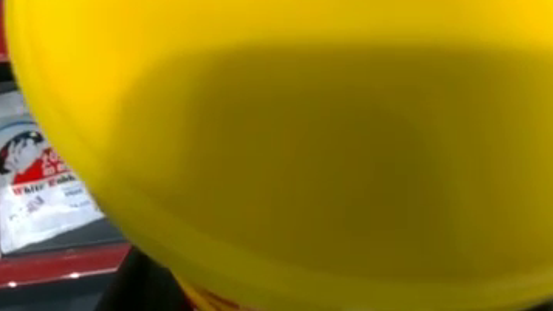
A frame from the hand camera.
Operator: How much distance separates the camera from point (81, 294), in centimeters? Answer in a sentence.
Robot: In this image, the depth of point (81, 294) is roughly 101.5 centimeters.
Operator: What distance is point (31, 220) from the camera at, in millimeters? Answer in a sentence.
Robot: The distance between the lens and point (31, 220) is 663 millimeters.
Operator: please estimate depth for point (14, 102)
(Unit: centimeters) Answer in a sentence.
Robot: The distance from the camera to point (14, 102) is 70.5 centimeters.
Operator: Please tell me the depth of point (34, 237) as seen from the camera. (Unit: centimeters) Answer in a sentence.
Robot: From the viewpoint of this photo, point (34, 237) is 66.0 centimeters away.
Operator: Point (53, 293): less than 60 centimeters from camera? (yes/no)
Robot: no
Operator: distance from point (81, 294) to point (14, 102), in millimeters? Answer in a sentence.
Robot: A straight line from point (81, 294) to point (14, 102) would be 476 millimeters long.
